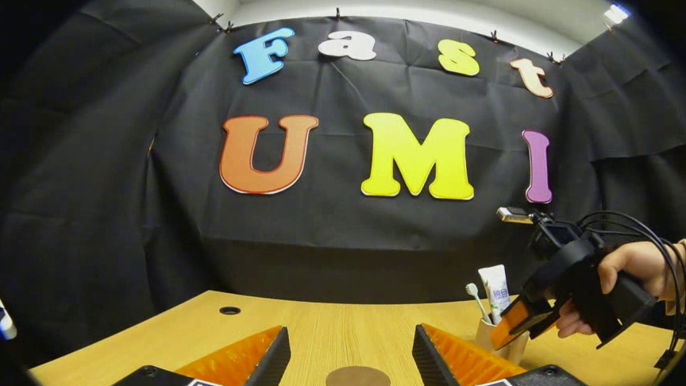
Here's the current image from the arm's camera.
viewer distance to the coaster at pixel 358,382: 0.250 m.
proximity winner the cup at pixel 518,348 vs point 368,116: The cup at pixel 518,348.
the cup at pixel 518,348 ↔ the coaster at pixel 358,382 distance: 0.237 m.
estimated depth of point 242,204: 0.672 m.
point 403,129 depth (from camera): 0.771 m.
